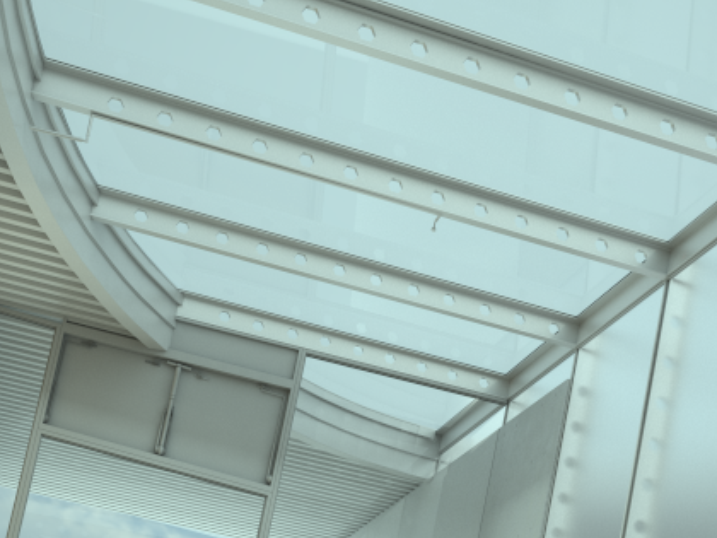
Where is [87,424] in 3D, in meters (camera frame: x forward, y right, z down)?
(12.74, -2.28, 1.29)

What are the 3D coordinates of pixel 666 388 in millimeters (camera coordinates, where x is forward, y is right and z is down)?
(9962, 2072, 746)

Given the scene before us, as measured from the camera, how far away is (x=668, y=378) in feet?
32.8

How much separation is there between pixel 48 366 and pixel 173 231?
195 centimetres

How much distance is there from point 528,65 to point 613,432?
9.92 feet

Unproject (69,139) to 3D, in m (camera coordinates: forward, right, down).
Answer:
(9.86, -1.75, -0.72)

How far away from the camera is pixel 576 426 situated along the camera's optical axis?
11.6 m

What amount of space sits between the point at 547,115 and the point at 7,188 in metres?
3.74

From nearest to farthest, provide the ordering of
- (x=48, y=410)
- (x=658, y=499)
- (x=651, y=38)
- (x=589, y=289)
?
(x=651, y=38), (x=658, y=499), (x=589, y=289), (x=48, y=410)

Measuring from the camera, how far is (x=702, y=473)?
890 cm

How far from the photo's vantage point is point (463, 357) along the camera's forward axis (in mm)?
13533

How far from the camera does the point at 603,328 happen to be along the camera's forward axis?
11.7 metres

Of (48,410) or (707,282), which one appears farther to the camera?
(48,410)

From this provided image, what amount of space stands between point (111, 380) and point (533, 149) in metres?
4.80

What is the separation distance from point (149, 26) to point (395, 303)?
3927mm

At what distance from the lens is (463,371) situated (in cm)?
1371

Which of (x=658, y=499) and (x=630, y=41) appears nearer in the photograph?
(x=630, y=41)

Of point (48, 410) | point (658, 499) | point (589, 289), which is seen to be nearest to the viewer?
point (658, 499)

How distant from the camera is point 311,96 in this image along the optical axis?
31.8 feet

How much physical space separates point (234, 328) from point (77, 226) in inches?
91.9

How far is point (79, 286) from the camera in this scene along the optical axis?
1217cm

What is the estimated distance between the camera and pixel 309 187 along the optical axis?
10.9 metres
